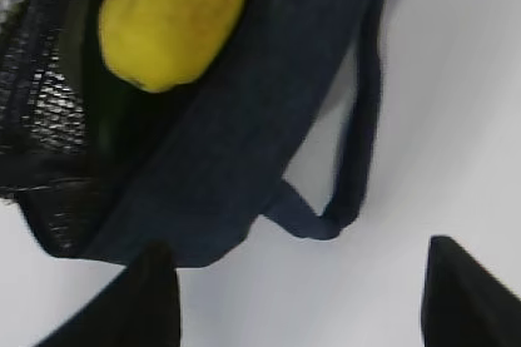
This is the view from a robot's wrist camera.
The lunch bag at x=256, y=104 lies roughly 0.12 m from the fingertips.
